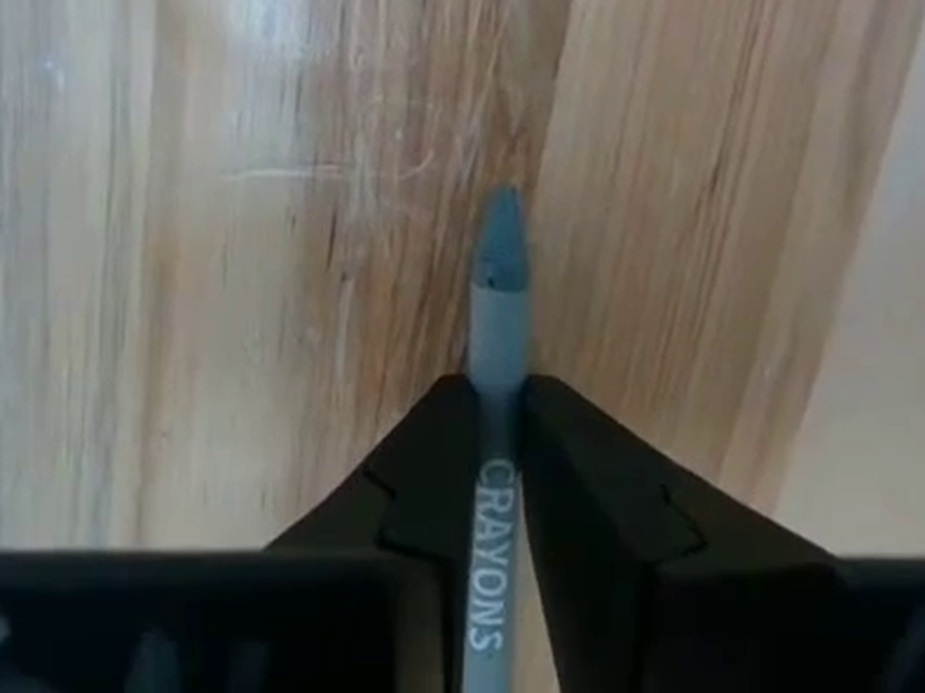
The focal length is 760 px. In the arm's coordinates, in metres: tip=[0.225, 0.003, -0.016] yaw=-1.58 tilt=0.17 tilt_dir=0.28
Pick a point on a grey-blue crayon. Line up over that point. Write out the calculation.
Grey-blue crayon: pixel (497, 307)
Where the gripper would land: (503, 411)
Error right in the image: about -0.001 m
Error up in the image: about 0.017 m
Image right, in the arm's axes = (cos(yaw), sin(yaw)) = (cos(-1.58), sin(-1.58)) = (-0.009, -1.000)
Image up, in the arm's axes = (-sin(yaw), cos(yaw)) = (1.000, -0.009)
Move = error right * image right + error up * image up = -0.001 * (-0.009, -1.000) + 0.017 * (1.000, -0.009) = (0.017, 0.001) m
Goal = tip + move = (0.225, 0.003) + (0.017, 0.001) = (0.242, 0.004) m
Distance to move = sqrt(0.017^2 + 0.001^2) = 0.017 m
Lined up already (within 0.02 m)? 0.017 < 0.02, so yes
